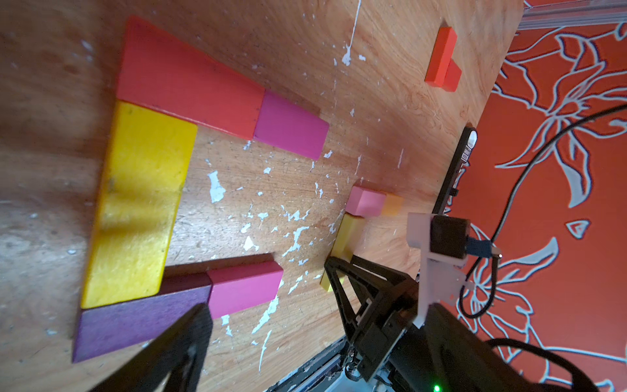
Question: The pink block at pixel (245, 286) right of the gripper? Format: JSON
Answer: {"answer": false}

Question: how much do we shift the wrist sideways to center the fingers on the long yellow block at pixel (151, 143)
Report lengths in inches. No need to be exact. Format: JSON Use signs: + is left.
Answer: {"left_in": 3}

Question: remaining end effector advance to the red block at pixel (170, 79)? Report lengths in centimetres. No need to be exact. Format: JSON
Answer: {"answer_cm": 4}

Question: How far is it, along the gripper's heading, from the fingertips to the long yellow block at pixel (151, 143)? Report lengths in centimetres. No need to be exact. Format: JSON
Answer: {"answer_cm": 3}

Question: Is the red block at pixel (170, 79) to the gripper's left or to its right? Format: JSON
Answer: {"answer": "left"}

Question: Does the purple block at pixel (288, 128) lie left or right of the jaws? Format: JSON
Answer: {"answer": "left"}

